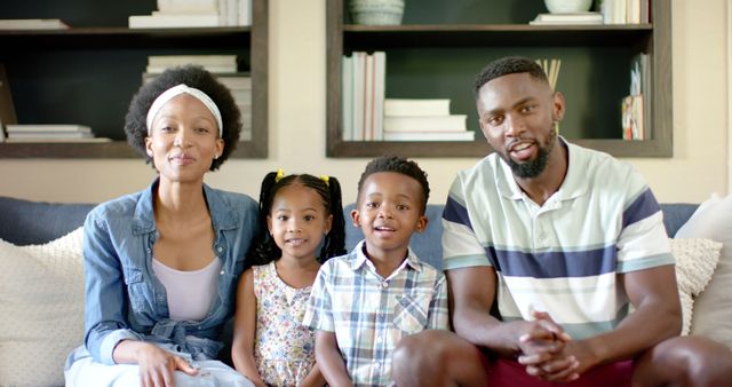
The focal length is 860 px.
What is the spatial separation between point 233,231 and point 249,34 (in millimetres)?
1114

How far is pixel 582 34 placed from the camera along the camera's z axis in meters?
2.98

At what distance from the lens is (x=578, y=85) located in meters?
3.17

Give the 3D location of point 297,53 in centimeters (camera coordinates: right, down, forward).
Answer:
(-23, -48, 296)

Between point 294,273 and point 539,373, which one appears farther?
point 294,273

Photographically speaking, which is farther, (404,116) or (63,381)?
(404,116)

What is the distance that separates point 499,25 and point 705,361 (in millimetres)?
1609

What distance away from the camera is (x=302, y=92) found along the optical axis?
2.96 m

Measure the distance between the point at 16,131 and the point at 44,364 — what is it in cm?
116

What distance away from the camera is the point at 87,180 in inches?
119

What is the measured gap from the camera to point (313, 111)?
2.96m

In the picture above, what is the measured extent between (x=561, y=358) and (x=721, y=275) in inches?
30.9

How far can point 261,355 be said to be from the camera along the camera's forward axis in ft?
6.79

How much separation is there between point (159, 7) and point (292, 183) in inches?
46.5

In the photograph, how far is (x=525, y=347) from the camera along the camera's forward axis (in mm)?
1620

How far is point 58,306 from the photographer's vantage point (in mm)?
2195

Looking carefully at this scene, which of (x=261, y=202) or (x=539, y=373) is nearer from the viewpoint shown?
(x=539, y=373)

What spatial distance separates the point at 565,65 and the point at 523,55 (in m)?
0.16

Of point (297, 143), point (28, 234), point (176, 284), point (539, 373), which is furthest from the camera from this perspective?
point (297, 143)

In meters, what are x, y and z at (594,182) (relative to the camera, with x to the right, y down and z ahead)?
(0.50, -0.02, 1.88)

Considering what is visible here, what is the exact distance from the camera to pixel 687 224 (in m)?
2.32

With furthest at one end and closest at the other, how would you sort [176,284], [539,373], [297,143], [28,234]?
[297,143]
[28,234]
[176,284]
[539,373]

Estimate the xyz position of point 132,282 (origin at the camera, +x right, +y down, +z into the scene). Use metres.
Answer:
(-0.54, 0.20, 1.99)
